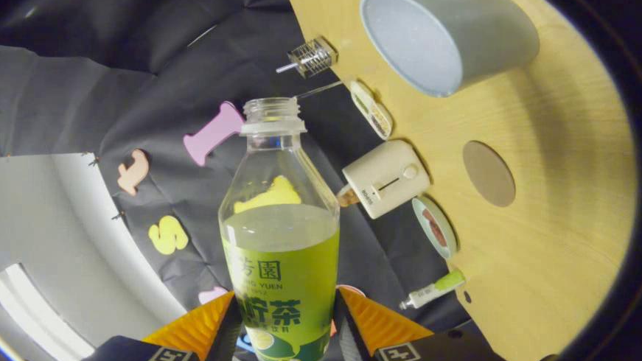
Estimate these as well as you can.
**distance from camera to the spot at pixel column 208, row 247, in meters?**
That's 0.852 m.

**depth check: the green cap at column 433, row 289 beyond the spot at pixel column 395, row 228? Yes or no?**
No.

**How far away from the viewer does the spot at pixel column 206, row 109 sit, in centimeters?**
Its depth is about 81.5 cm.

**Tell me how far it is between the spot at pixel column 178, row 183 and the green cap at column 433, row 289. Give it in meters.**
They're about 1.014 m apart.

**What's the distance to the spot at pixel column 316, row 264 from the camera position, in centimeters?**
I'd say 10.0 cm.

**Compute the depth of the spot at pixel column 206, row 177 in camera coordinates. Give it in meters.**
The camera is 0.840 m from the spot at pixel column 206, row 177.

